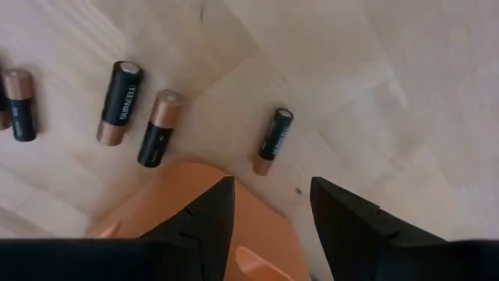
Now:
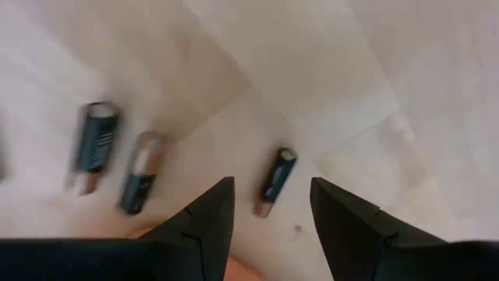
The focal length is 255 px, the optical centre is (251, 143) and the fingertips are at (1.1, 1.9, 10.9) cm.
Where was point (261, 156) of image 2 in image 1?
[262, 116]
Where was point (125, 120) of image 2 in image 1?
[148, 78]
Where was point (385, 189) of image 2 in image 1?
[380, 153]
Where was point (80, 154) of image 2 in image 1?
[109, 106]
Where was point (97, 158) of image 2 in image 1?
[124, 110]
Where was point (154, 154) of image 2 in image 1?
[172, 110]
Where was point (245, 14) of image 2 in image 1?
out of view
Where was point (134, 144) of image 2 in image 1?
[155, 100]
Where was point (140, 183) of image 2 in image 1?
[159, 136]
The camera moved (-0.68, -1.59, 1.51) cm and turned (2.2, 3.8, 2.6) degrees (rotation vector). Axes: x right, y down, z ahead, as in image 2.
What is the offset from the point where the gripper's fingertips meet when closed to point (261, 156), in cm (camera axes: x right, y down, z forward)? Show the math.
Same point in image 1: (262, 116)
Lens distortion: small
Corrected for the turn = (262, 116) rotated by (-2.2, -3.8, -2.6) degrees = (244, 126)
Disparity in y = 126 - 156 = -30 px
Pixels from centre = 126 - 143 = -17 px
Depth = (focal length × move down - pixels from centre × move ahead) / disparity = (255 × (-1.59) - (-17) × 1.51) / (-30) = (-405.45 - (-25.67)) / (-30) = -379.78 / (-30) = 12.7 cm
Right of the camera = (x - centre x) × depth / focal length = (261 - 251) × 12.7 / 255 = 0.5 cm
Down from the camera = (y - centre y) × depth / focal length = (156 - 143) × 12.7 / 255 = 0.6 cm
Offset = (right, down, depth) - fingertips = (0.5, 0.6, 12.7) - (1.1, 1.9, 10.9) = (-0.6, -1.3, 1.8) cm
Would the fingertips close on that exact spot? no
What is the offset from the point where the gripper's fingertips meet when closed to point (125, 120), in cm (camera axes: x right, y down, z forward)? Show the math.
Same point in image 1: (148, 78)
Lens distortion: small
Corrected for the turn = (148, 78) rotated by (-2.2, -3.8, -2.6) degrees = (126, 92)
Disparity in y = 92 - 120 = -28 px
Pixels from centre = 92 - 143 = -51 px
Depth = (focal length × move down - pixels from centre × move ahead) / disparity = (255 × (-1.59) - (-51) × 1.51) / (-28) = (-405.45 - (-77.01)) / (-28) = -328.44 / (-28) = 11.7 cm
Right of the camera = (x - centre x) × depth / focal length = (125 - 251) × 11.7 / 255 = -5.8 cm
Down from the camera = (y - centre y) × depth / focal length = (120 - 143) × 11.7 / 255 = -1.1 cm
Offset = (right, down, depth) - fingertips = (-5.8, -1.1, 11.7) - (1.1, 1.9, 10.9) = (-6.9, -3.0, 0.8) cm
Would the fingertips close on that exact spot? no
